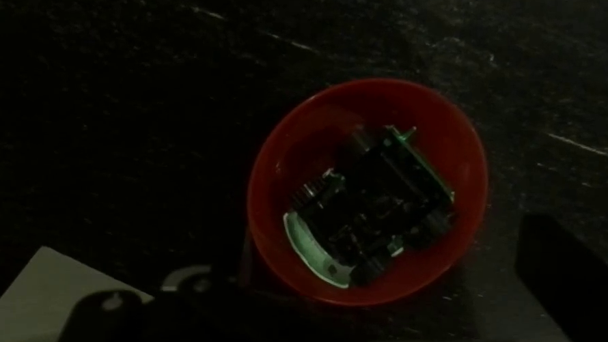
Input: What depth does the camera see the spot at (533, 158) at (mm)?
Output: 299
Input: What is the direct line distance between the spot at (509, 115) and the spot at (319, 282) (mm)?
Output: 144
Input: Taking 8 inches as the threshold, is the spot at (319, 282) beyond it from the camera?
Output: Yep.
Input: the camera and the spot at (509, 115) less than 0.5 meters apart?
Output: Yep.
